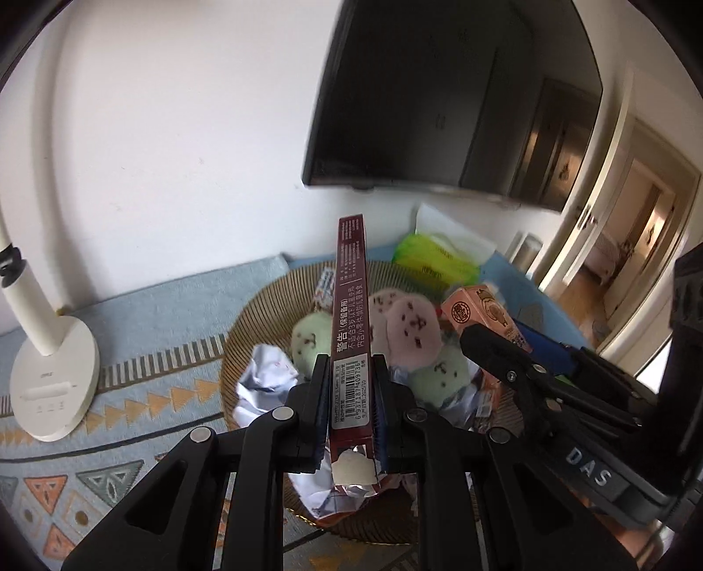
[request] What is the distance between the camera and point (252, 468)?
[reply] 2.1 in
[request] Please tell me the depth of point (218, 359) as seen from the camera.
[reply] 11.4 in
[request] What is the distance between point (218, 359) and point (185, 243), measured point to point?
[reply] 6.0 in
[request] does the camera sit more than 5.3 in from point (527, 97)
[reply] yes
